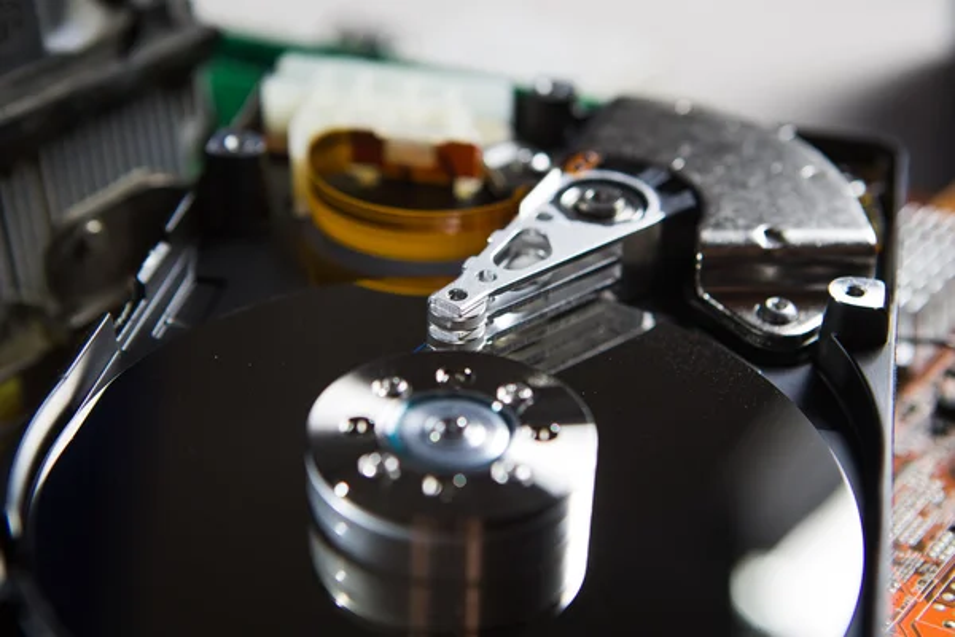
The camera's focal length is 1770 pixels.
depth of the chrome metal bracket	20 cm.
estimated depth of the white plastic connector	23 cm.
the white plastic connector estimated length	3 cm.
est. distance the white plastic connector at <379, 109> to the chrome metal bracket at <543, 258>	4 cm.
